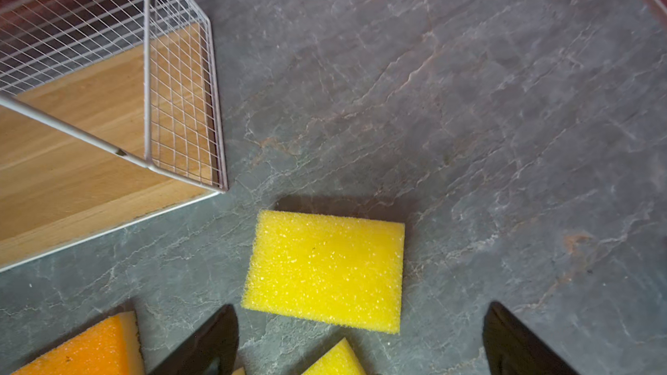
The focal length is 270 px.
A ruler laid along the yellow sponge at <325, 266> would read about 4 in.
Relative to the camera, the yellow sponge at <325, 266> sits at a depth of 8 in.
